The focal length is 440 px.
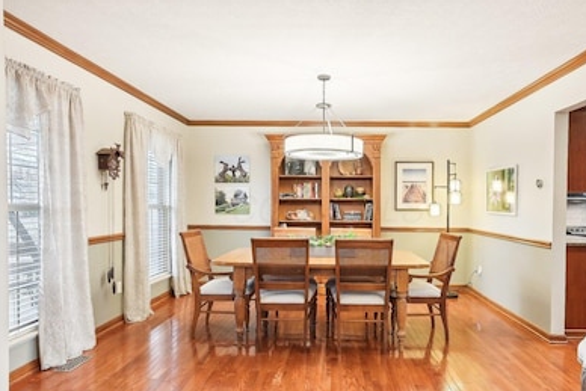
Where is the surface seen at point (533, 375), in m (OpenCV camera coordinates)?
(1.76, 1.31, 3.00)

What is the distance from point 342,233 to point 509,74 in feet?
9.43

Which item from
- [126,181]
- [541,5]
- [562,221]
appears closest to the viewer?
[541,5]

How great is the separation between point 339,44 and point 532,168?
2389 millimetres

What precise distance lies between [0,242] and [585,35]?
3.73 metres

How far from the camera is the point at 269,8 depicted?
2670mm

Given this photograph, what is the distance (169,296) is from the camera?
570 centimetres

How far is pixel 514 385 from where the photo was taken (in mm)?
2833

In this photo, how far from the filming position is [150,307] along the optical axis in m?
4.79

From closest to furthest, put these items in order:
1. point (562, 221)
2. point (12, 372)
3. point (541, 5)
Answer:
point (541, 5) → point (12, 372) → point (562, 221)

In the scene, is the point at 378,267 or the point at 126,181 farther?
the point at 126,181

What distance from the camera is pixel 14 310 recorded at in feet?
10.4

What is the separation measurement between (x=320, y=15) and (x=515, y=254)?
334 centimetres

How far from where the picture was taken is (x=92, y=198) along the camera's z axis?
405 centimetres

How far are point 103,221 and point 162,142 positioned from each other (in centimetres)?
152

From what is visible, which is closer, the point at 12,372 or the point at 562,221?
the point at 12,372

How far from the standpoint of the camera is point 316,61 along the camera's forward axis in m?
3.65

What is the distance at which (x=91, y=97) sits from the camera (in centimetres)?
406

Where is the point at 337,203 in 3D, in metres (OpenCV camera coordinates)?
(0.67, 0.11, 6.33)

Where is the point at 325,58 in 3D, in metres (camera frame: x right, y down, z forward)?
(0.28, -1.12, 3.57)

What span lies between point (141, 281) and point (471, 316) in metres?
3.58

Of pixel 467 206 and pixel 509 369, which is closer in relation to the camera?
pixel 509 369

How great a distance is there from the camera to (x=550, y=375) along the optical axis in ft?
9.84
